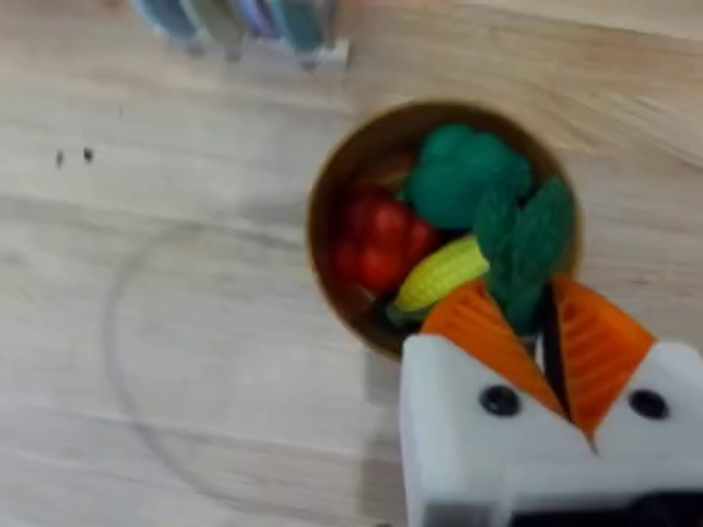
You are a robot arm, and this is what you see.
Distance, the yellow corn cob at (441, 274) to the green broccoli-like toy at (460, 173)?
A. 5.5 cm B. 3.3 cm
A
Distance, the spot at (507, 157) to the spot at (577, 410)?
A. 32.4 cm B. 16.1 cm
B
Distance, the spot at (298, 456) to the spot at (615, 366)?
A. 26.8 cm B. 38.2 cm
A
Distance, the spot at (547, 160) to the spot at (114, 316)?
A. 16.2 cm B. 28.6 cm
B
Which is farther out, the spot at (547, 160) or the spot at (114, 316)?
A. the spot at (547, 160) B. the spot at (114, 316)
B
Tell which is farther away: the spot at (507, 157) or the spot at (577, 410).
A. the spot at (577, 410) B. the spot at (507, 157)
B
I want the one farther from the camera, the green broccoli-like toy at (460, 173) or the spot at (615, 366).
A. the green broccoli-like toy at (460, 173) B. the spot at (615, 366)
A
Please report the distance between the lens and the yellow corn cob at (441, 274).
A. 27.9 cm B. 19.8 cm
A
